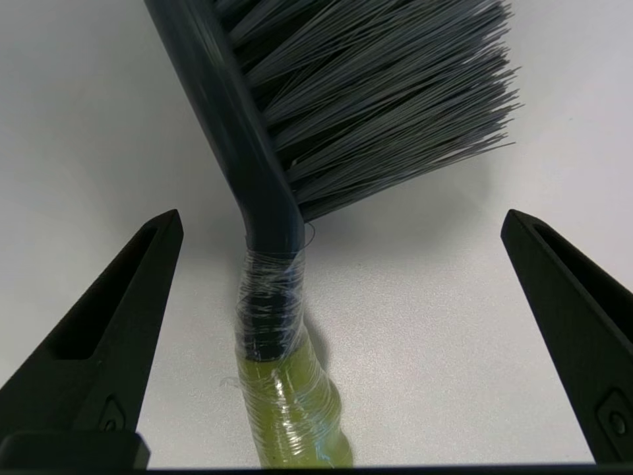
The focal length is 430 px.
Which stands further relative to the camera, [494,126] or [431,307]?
[431,307]

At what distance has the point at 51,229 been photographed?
135 mm

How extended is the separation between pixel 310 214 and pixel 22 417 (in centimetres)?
7.5

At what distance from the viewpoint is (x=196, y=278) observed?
142mm

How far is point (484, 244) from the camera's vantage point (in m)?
0.15

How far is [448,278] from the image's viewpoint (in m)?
0.15

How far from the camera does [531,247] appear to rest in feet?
0.34

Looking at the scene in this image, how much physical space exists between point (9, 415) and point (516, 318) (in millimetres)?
150

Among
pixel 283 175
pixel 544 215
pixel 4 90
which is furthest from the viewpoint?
pixel 544 215

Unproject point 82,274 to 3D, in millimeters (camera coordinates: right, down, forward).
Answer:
(-77, 12, 139)

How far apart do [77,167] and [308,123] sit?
8.0cm

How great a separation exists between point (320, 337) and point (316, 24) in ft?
0.33

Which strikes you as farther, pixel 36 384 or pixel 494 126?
pixel 494 126

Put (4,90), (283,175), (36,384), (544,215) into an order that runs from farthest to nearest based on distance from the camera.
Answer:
(544,215) → (4,90) → (283,175) → (36,384)

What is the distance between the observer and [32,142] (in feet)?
0.43

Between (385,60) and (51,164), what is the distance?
10.6cm

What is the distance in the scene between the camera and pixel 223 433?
6.05 inches

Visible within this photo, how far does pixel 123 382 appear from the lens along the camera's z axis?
0.08 meters

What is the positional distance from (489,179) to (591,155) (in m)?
0.04

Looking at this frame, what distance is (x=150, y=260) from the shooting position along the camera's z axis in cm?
9.5

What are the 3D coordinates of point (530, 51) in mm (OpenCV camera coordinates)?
(69, -60, 136)

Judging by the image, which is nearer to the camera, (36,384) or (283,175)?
(36,384)

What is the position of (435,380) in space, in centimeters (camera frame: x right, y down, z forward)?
(4.4, 5.3, 15.6)
